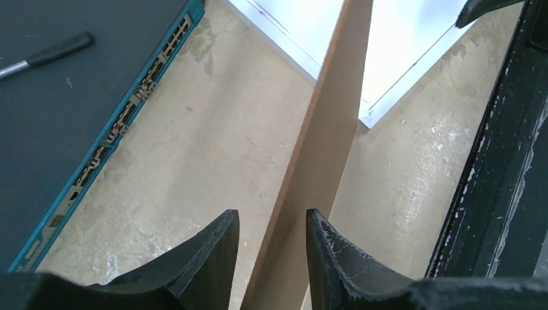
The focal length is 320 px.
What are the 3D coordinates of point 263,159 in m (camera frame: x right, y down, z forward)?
(-0.014, 0.007, 0.429)

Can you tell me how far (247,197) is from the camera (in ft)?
1.382

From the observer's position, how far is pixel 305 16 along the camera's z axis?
45.2 centimetres

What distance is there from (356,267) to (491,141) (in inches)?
17.05

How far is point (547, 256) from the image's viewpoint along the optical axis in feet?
1.245

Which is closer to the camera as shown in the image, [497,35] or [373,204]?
[373,204]

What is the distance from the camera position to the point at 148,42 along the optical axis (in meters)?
0.421

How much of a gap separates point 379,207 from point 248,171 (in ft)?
0.579

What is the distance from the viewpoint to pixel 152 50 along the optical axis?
1.373 feet

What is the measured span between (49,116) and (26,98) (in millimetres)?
39

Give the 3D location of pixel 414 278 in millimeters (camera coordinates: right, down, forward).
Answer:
(176, 155, 391)

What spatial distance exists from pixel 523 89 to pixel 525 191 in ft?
0.461

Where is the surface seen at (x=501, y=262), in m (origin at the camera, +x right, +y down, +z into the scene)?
(0.283, 0.134, 0.382)

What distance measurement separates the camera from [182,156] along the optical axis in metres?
0.436

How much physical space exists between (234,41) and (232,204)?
22.9cm

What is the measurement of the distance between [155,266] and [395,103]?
389mm

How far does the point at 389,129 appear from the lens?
42.9 centimetres

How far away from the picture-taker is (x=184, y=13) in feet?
1.415

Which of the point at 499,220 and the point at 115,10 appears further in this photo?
the point at 115,10

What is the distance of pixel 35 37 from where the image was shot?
43.0 cm
